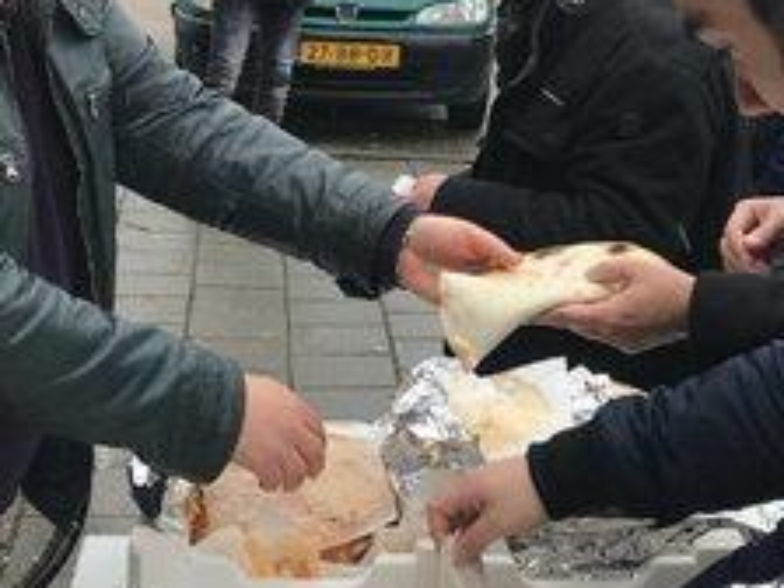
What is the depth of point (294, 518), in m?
2.19
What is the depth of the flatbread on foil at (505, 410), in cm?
247.9
